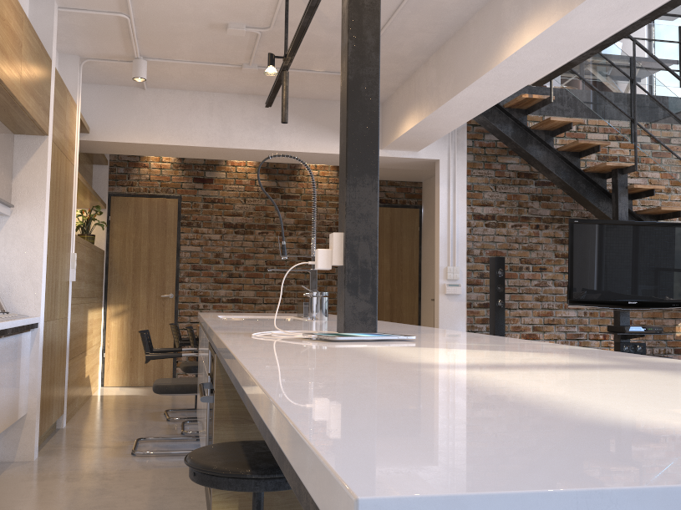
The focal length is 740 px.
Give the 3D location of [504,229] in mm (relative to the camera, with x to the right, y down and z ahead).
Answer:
(1598, -254, 7248)

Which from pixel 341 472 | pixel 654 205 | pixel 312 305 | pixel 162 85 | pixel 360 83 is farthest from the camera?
pixel 654 205

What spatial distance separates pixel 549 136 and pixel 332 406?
6506mm

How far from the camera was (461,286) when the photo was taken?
23.3ft

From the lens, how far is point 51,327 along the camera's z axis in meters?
4.92

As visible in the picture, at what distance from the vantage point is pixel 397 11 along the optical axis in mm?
4723

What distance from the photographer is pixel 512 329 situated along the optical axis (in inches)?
284

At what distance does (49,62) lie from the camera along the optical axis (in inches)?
179

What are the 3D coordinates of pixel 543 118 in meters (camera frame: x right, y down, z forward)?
(2.03, -1.36, 7.40)

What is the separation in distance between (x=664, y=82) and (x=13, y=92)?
261 inches

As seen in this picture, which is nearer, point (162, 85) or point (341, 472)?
point (341, 472)

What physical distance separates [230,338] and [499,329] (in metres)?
5.22

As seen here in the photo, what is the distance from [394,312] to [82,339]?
371 cm

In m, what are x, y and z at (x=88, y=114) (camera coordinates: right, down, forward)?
(-2.22, -1.24, 6.49)

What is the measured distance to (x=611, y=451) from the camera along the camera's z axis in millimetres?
532

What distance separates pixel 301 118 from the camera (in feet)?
22.6

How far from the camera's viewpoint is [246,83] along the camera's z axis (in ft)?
21.2

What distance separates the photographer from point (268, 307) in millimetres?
8494

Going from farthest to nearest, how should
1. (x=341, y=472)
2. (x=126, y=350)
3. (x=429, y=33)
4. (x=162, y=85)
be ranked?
(x=126, y=350) → (x=162, y=85) → (x=429, y=33) → (x=341, y=472)

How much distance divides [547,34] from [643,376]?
10.5 ft

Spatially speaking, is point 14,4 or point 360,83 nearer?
point 360,83

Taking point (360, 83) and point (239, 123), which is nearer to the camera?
point (360, 83)

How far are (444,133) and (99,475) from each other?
3.83 m
